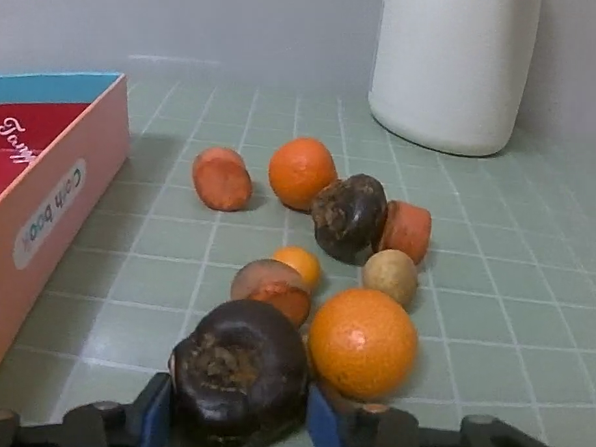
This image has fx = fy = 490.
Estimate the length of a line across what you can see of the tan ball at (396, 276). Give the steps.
Actual size ≈ 2.5 cm
Opposite edges: (367, 260), (417, 288)
Apparent size = sqrt((417 - 367)^2 + (288 - 260)^2) = 57 px
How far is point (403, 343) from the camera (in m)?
0.15
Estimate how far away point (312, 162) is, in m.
0.25
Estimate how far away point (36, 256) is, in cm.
19.4
